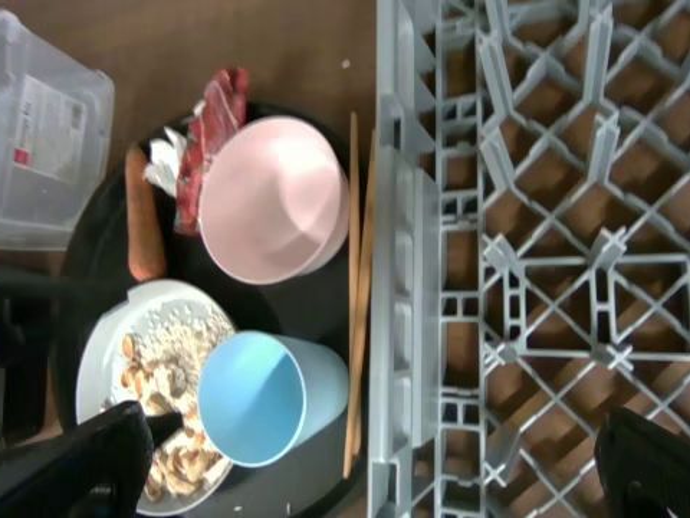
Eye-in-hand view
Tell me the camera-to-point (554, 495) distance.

10.2 in

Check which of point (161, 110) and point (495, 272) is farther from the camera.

point (161, 110)

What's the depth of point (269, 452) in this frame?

10.7 in

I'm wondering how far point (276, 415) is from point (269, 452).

1.7 in

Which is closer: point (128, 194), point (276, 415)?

point (276, 415)

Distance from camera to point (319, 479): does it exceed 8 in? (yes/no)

yes

